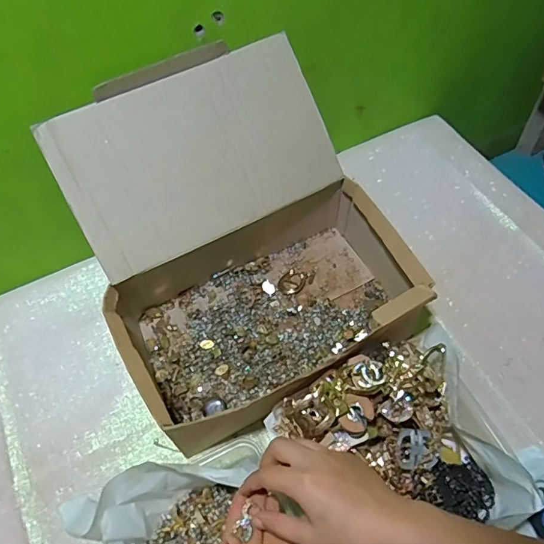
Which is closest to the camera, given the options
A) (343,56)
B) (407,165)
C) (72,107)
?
(72,107)

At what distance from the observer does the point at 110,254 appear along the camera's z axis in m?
0.526

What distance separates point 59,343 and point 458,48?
0.742 meters

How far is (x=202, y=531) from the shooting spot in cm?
42.5

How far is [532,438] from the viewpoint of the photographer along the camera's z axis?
20.05 inches

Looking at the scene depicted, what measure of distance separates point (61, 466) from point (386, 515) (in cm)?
37.9

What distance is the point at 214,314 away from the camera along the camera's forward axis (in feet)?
2.018

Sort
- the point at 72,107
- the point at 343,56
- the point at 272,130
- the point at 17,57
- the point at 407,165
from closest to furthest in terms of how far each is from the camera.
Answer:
the point at 17,57
the point at 72,107
the point at 272,130
the point at 343,56
the point at 407,165

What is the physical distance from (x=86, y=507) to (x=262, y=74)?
489mm

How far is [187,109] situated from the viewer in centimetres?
54.6

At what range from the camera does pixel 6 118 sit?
0.492 metres

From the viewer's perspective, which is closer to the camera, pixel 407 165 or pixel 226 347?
pixel 226 347

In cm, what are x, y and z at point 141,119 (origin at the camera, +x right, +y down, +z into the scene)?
(-14.6, -17.1, 53.1)

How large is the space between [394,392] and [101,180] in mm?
390

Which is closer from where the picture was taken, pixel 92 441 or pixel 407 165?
pixel 92 441

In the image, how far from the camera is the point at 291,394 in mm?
477

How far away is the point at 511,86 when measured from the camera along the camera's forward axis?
0.870 m

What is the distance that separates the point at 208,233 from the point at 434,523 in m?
0.372

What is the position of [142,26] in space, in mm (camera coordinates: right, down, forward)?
(-136, -257, 501)

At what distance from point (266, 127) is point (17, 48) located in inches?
10.48

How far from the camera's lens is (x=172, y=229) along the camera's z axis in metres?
0.546

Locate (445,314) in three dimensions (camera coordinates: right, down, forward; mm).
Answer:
(223, 55, 596)

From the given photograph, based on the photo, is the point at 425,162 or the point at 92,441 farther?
the point at 425,162
